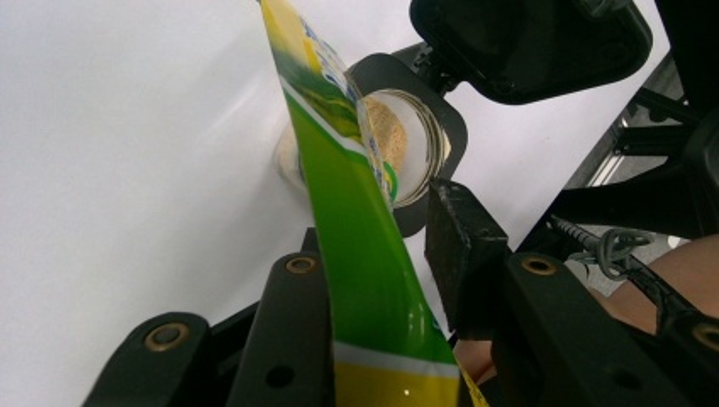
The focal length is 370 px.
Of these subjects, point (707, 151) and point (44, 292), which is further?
point (707, 151)

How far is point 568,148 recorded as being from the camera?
341mm

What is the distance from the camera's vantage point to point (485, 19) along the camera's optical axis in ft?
0.476

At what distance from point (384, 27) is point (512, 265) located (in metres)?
0.225

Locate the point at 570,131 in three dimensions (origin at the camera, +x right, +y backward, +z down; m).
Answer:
(0.195, -0.339, -0.067)

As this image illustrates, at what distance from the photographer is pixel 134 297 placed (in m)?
0.217

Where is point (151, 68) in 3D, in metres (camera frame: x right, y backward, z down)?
(-0.116, -0.203, -0.075)

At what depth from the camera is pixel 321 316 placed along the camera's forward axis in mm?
63

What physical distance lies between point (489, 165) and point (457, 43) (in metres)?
0.163

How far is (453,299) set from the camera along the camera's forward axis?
0.086 m

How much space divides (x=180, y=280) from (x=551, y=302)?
0.715 ft

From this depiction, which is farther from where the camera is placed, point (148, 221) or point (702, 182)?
point (702, 182)

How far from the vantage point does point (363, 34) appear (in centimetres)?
24.9

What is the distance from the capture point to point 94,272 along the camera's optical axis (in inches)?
8.14

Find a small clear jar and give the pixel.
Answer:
[409, 141]

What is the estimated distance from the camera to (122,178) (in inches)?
8.09

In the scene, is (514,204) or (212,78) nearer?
(212,78)

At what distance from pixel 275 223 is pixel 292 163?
0.041 metres
